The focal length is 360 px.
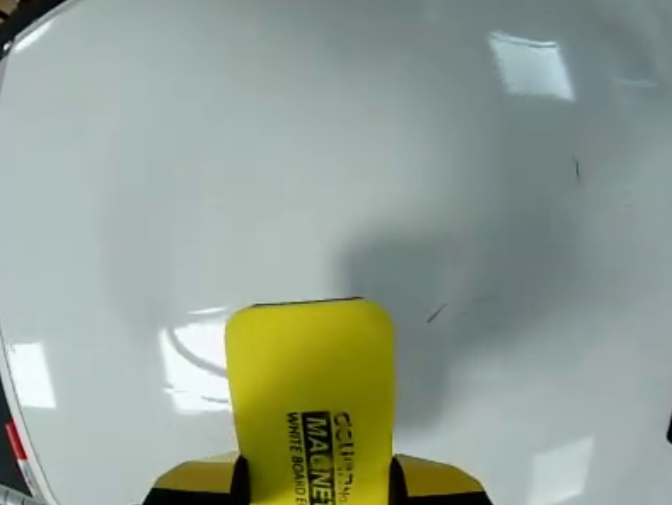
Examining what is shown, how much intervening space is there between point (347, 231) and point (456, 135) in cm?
8.2

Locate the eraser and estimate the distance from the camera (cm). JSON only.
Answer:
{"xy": [306, 383], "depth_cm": 9.1}

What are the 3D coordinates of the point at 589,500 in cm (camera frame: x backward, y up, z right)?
(-17.6, -18.1, 20.3)

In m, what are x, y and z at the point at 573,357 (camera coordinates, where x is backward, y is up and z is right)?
(-0.181, -0.059, 0.149)

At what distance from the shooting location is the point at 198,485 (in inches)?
2.80

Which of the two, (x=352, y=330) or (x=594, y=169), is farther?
(x=594, y=169)

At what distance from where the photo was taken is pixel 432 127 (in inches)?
7.37

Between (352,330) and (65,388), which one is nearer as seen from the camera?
(352,330)

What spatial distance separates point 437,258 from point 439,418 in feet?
0.298

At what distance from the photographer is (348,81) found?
0.189m

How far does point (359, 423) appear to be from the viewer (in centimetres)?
9.0

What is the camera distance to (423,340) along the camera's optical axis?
18.5cm

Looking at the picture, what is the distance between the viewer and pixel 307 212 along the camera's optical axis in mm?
188

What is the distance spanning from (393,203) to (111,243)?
0.169m

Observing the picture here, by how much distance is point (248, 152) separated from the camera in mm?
190

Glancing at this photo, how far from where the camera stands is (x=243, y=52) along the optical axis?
0.192m

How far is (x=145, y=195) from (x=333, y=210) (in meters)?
0.112
